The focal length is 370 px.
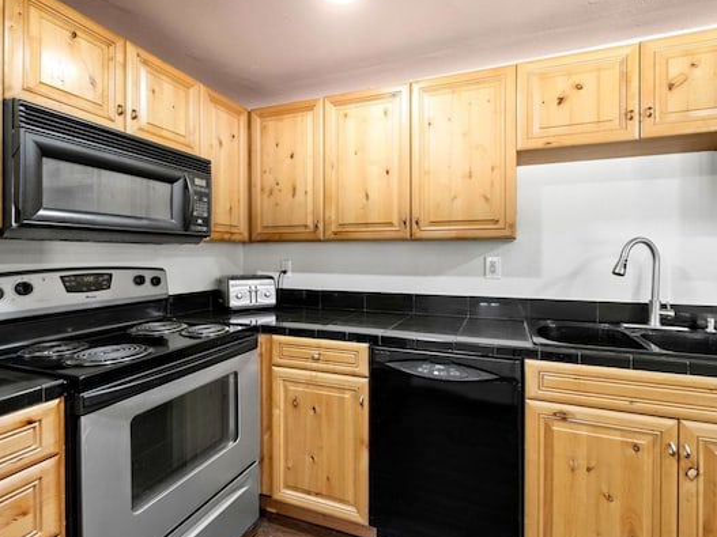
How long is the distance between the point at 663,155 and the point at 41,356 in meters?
2.68

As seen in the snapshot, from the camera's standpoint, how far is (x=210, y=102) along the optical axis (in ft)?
6.55

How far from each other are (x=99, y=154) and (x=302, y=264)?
1302 millimetres

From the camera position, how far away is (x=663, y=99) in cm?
147

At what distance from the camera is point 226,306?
2.24 m

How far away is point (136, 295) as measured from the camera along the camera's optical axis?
1.88 m

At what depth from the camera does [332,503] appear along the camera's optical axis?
1.71 metres

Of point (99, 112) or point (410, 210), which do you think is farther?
point (410, 210)

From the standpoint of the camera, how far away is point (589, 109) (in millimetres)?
1579

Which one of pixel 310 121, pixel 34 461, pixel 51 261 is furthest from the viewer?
pixel 310 121

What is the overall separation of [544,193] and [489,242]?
1.24ft

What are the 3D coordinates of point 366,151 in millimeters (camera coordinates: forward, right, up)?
(1990, 46, 623)

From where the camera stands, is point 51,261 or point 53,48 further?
point 51,261

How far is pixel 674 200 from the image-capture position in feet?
5.62

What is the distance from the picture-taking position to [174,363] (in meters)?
1.36

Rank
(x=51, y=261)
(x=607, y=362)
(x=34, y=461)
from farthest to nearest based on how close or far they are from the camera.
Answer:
(x=51, y=261) → (x=607, y=362) → (x=34, y=461)

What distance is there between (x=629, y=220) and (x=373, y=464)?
167cm

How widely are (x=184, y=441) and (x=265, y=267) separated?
1341mm

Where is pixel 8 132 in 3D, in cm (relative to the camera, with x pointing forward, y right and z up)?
(120, -108, 42)

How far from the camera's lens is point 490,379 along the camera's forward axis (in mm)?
1424

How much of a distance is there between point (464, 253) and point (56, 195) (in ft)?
5.93

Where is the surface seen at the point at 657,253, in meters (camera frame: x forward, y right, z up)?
(1.64, 1.35, 0.07)

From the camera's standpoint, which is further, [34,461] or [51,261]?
[51,261]
